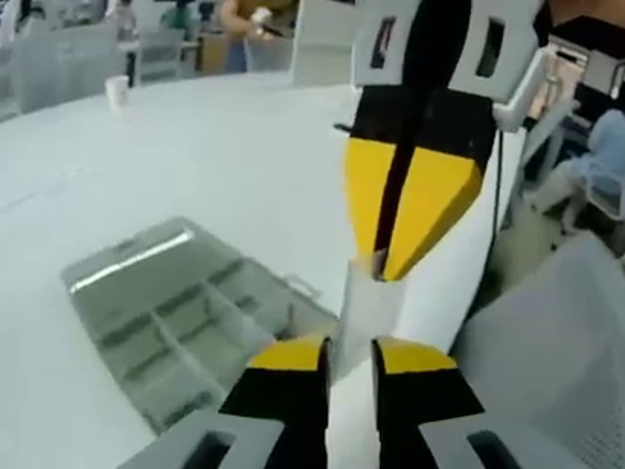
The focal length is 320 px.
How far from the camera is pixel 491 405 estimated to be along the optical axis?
0.678 feet

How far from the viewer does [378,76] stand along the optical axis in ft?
0.360

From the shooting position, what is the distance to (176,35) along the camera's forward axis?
7.726ft

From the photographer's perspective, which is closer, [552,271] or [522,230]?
[552,271]

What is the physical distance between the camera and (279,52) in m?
1.400

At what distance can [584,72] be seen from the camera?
3354 millimetres

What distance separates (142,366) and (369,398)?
18.9 centimetres

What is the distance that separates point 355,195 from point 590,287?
0.208m

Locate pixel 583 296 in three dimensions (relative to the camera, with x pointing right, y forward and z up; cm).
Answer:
(20.1, 17.8, -5.4)

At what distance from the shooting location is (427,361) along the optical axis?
87 mm

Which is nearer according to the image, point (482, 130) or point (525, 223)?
point (482, 130)

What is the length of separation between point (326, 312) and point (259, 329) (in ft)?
0.185

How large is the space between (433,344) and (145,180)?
46.4 centimetres

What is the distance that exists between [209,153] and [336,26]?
92.7cm

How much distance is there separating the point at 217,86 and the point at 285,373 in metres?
1.181

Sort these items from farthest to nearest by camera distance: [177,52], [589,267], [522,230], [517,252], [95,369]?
1. [177,52]
2. [522,230]
3. [517,252]
4. [95,369]
5. [589,267]

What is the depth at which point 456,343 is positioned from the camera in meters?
0.314

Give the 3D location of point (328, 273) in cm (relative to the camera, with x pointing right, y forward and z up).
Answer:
(1.7, 35.9, -4.3)

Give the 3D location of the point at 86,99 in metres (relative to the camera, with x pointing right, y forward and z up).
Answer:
(-0.774, 0.817, 0.416)

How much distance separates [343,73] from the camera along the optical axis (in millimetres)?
1321

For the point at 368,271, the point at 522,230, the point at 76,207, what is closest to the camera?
the point at 368,271

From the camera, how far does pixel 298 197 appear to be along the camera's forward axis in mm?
486

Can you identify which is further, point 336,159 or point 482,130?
point 336,159
